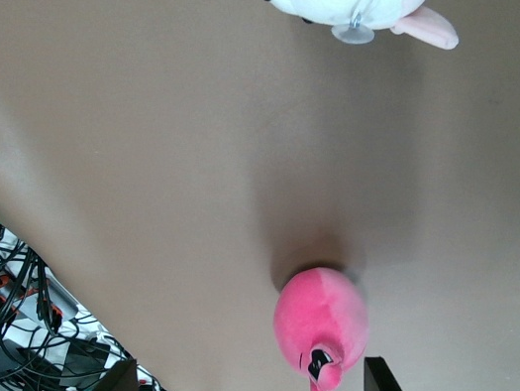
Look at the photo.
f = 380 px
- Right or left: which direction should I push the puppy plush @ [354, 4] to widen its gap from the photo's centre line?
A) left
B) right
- B
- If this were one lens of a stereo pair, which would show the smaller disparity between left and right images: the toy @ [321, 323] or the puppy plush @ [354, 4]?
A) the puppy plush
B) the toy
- B
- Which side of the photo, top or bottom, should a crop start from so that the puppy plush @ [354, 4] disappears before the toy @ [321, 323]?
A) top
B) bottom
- A
